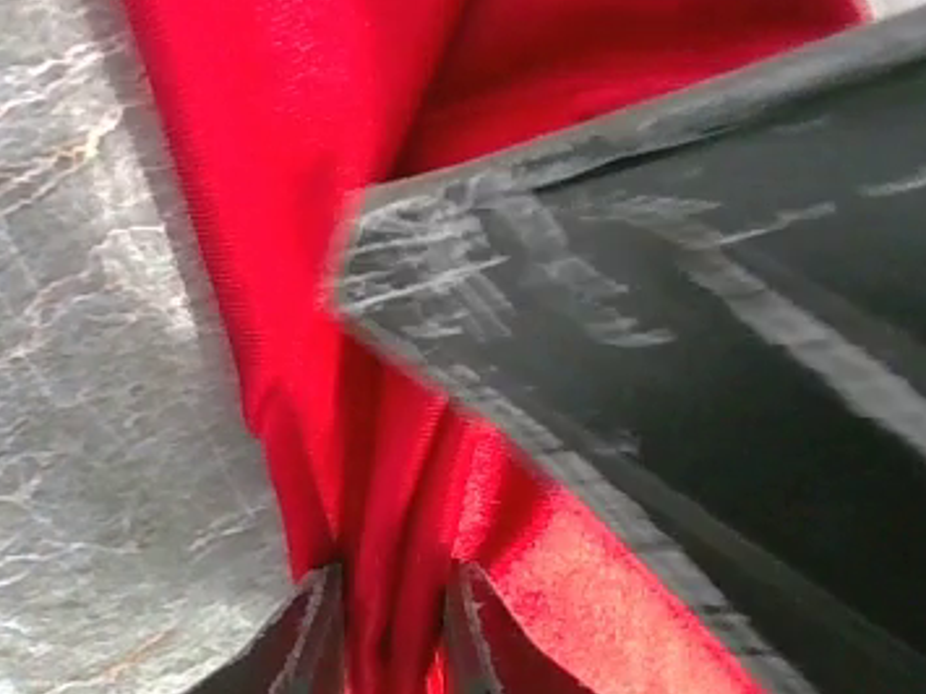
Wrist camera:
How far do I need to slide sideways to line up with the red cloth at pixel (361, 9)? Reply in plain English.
Laterally, the red cloth lies away from the gripper tips by 0.003 meters left.
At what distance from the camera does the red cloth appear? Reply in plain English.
From the viewpoint of this photo, the red cloth is 0.120 meters away.
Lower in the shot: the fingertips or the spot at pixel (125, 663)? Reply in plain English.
The spot at pixel (125, 663) is lower in the shot.
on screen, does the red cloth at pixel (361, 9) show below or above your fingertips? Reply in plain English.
In the frame, the red cloth at pixel (361, 9) is above the fingertips.
